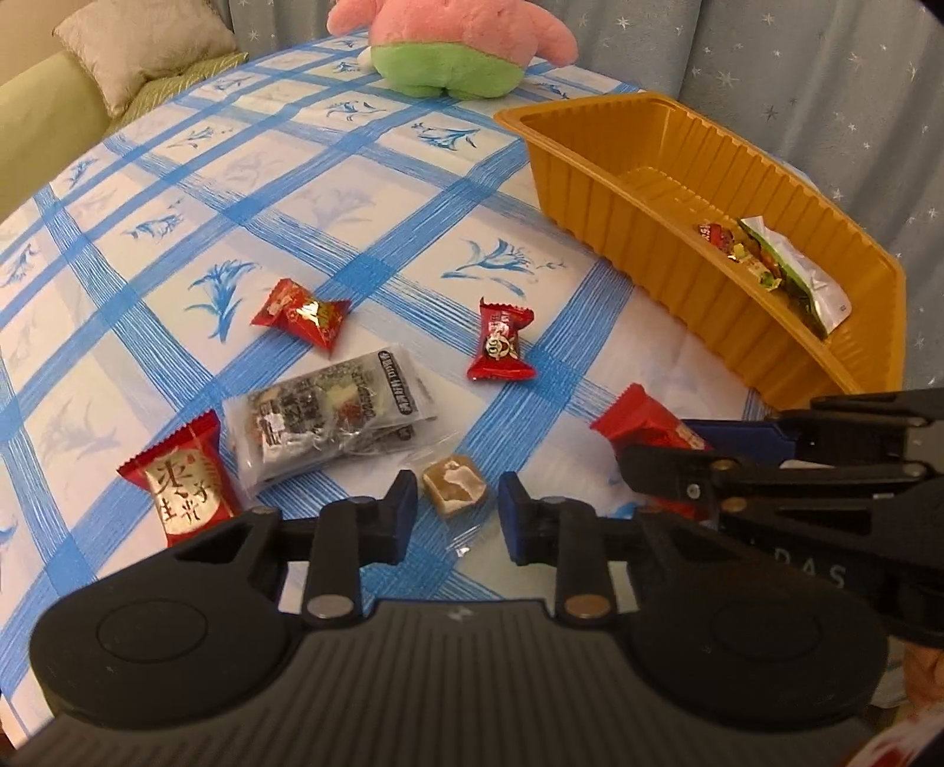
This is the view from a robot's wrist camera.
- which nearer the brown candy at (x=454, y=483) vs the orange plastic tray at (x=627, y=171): The brown candy.
